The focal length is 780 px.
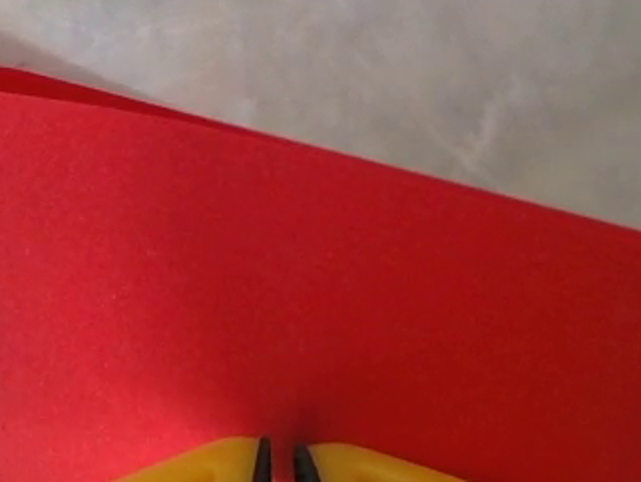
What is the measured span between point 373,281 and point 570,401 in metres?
0.020

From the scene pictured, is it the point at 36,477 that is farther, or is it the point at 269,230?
the point at 36,477

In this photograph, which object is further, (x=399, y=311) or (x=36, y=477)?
(x=36, y=477)

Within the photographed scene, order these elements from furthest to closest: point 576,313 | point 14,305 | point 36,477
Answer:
point 36,477 > point 14,305 > point 576,313

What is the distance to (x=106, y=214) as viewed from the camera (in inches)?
3.44

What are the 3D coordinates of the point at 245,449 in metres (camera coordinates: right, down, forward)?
(-0.008, 0.022, 0.086)

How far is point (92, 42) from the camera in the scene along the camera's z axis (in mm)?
78

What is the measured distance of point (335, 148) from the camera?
0.069 meters

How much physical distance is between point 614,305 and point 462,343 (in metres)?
0.014

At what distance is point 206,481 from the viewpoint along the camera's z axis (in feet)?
0.262

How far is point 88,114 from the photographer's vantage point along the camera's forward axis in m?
0.081

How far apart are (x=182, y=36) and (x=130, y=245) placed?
27mm

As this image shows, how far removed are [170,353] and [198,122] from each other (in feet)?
0.106

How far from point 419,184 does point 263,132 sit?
16mm

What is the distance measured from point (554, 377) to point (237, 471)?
33mm

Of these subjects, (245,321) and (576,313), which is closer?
(576,313)

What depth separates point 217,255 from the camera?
0.082m

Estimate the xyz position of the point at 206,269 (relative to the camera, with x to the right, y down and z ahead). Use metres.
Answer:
(-0.012, 0.003, 0.084)

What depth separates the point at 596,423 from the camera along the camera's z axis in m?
0.069

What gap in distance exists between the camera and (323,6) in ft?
0.206

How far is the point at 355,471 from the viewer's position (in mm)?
81

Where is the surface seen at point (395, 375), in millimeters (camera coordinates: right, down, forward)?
(7, 13, 78)

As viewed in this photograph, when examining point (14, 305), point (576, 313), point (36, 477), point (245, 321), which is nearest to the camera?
point (576, 313)
